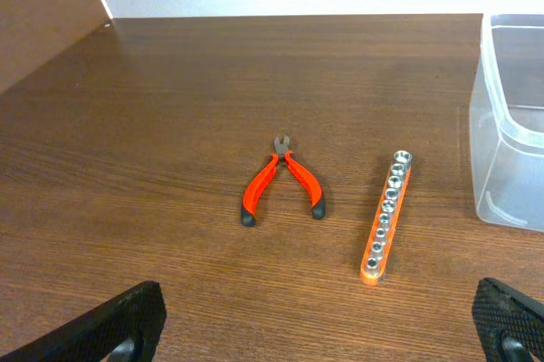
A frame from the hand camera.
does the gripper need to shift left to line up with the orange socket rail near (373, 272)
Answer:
No.
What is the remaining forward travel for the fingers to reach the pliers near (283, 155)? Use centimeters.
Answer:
22.9 cm.
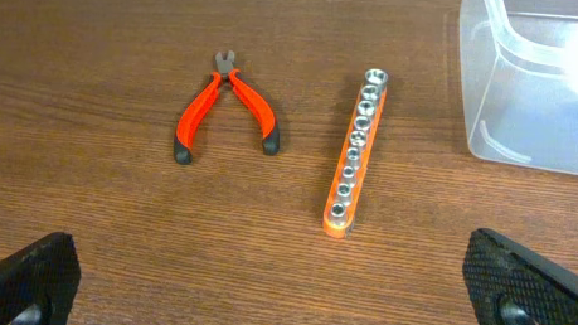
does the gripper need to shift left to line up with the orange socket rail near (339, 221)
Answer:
No.
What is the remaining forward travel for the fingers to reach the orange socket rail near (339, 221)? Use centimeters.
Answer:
10.6 cm.
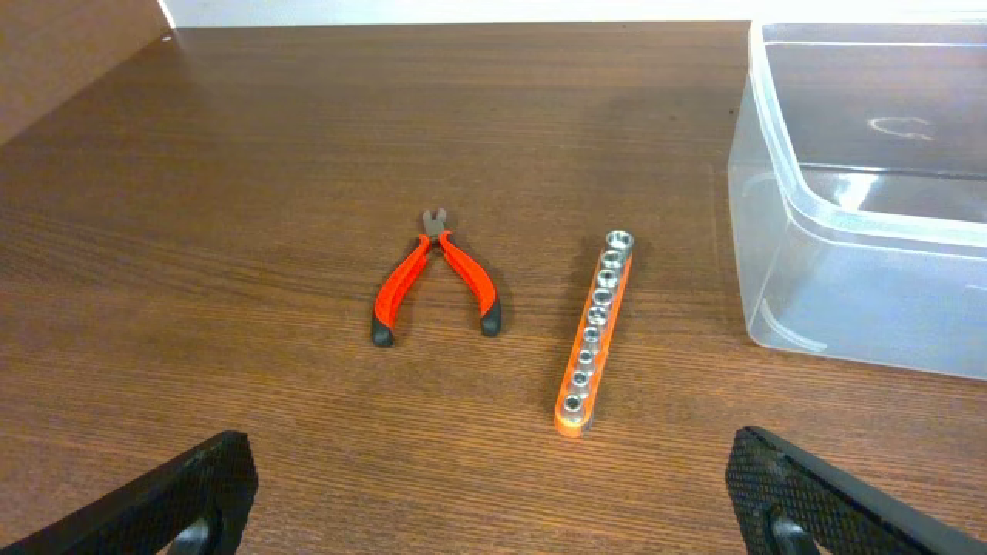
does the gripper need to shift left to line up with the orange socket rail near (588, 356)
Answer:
No.
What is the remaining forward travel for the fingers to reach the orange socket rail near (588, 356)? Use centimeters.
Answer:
13.5 cm.
